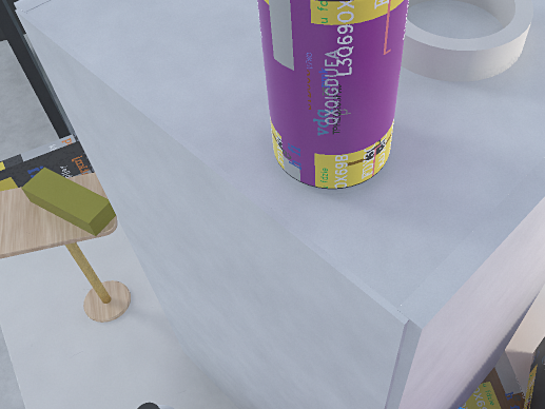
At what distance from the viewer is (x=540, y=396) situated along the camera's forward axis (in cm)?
72.6

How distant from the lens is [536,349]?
33.03 inches

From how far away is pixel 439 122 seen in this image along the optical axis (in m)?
0.342

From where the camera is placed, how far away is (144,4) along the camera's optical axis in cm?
43.0

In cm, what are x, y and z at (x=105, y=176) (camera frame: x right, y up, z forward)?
(-14.8, 2.5, 54.8)

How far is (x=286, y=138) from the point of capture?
11.73 inches

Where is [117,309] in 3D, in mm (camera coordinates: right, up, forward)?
(-241, -165, 950)

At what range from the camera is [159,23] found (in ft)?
1.365

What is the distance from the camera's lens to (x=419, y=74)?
36.8cm

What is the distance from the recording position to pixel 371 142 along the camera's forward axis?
11.48 inches

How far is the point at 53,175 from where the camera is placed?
775 mm
